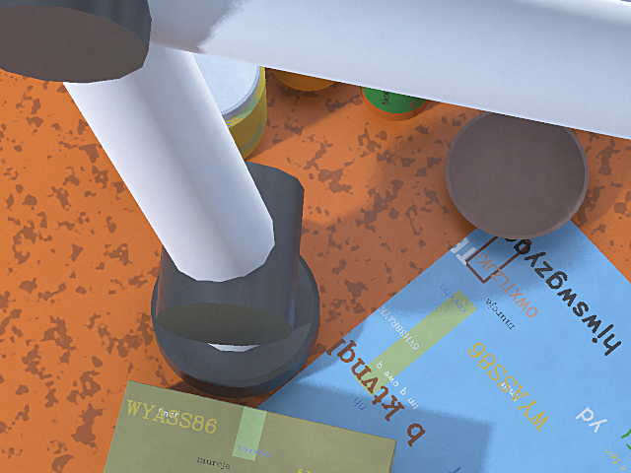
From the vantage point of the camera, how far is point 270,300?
1540 millimetres

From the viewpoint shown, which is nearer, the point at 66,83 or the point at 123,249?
the point at 66,83

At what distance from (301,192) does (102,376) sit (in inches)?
8.78

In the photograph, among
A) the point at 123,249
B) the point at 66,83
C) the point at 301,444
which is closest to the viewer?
the point at 66,83

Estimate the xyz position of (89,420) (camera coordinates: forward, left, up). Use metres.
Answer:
(1.693, 0.160, -0.130)

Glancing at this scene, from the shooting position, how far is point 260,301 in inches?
60.42

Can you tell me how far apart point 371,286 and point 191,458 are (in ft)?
0.65

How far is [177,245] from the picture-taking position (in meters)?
1.48

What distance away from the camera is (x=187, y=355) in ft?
5.49

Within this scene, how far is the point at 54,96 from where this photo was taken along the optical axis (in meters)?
1.78

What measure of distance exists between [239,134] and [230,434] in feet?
0.73

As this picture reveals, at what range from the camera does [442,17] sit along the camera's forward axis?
1.20 meters

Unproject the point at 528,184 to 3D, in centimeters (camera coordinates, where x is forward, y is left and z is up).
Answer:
(174.9, -15.6, 3.8)

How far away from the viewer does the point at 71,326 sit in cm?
171.7

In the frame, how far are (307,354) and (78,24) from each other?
0.59 metres

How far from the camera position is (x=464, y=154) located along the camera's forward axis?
1.75 m

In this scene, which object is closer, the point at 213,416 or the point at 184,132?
the point at 184,132
